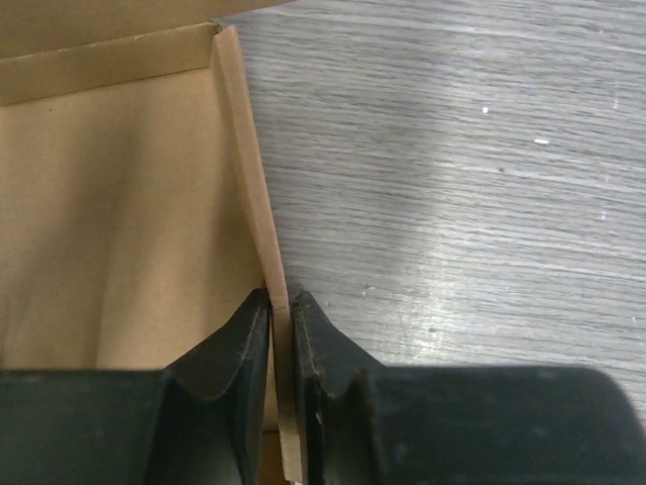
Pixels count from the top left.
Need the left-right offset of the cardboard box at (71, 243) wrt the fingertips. I need to move sideways to line up with the cardboard box at (71, 243), and the move is 72 mm to the left.
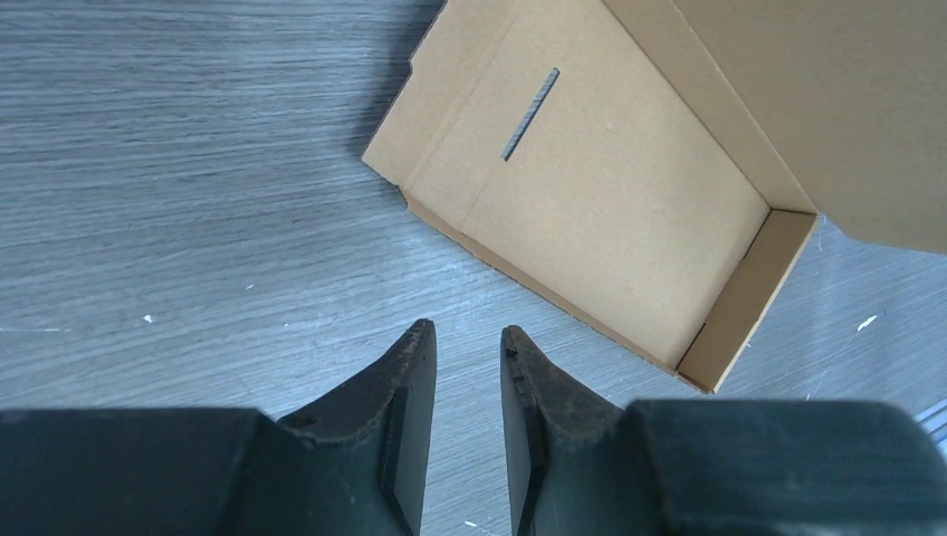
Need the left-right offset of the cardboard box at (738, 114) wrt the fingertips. I need to move sideways to line up with the cardboard box at (738, 114), and the move is 142 mm to the right.
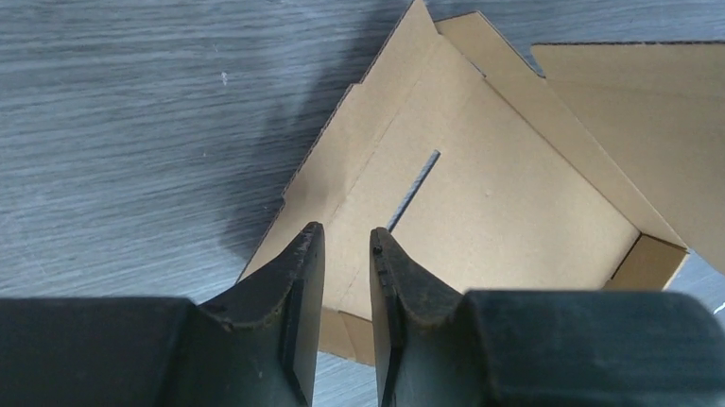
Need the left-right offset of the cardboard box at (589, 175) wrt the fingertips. I need to move sideways to line up with the cardboard box at (589, 175), and the move is 139 mm to the right.
